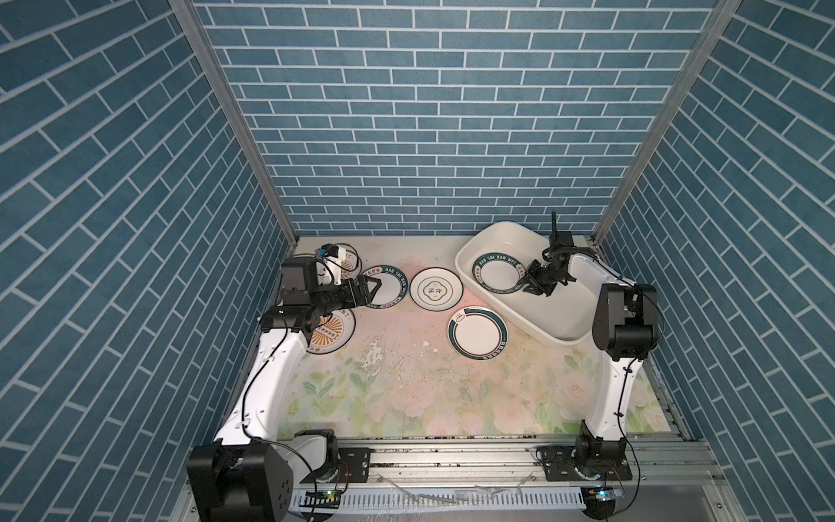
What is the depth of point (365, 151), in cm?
99.3
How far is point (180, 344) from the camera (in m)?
0.71
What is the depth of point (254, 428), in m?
0.41
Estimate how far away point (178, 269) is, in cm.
70.7
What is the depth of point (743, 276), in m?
0.69
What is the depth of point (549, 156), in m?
1.02
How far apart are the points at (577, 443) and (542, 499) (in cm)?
15.4
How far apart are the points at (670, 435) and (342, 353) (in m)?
0.90
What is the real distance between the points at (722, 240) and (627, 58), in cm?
49.7
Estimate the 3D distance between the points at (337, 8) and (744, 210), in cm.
99.7
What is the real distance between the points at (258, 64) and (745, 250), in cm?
121.6
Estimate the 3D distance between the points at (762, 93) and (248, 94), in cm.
119.0
